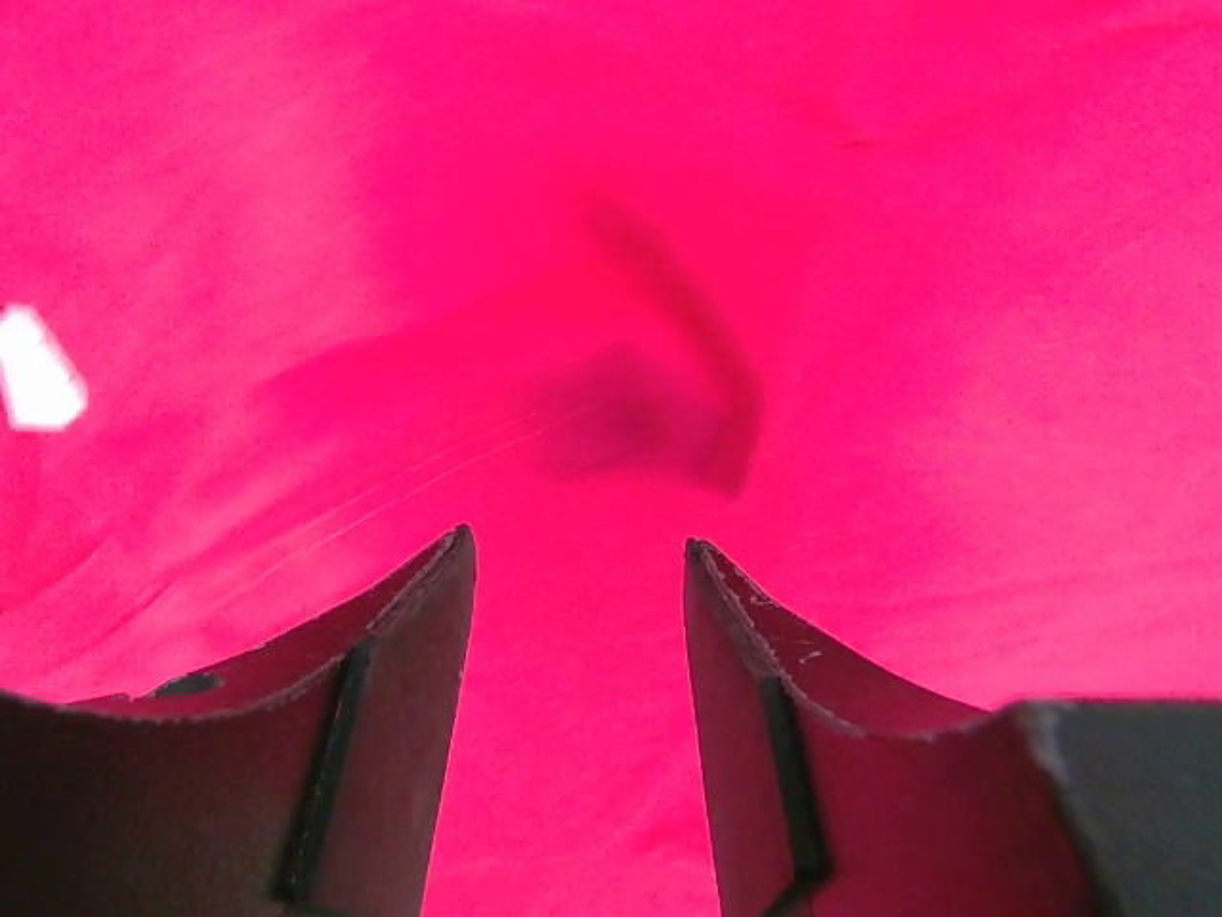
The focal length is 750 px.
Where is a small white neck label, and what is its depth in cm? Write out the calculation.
Pixel: (44, 392)
Edges: (43, 321), (43, 430)
Size in the image = 430 - 321 = 109 px
True size ≈ 2.7 cm
Distance = focal length * true size / size in the image = 750 * 2.7 / 109 = 18.6 cm
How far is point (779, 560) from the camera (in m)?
0.241
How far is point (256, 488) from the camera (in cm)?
19.7
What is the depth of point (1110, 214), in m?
0.217
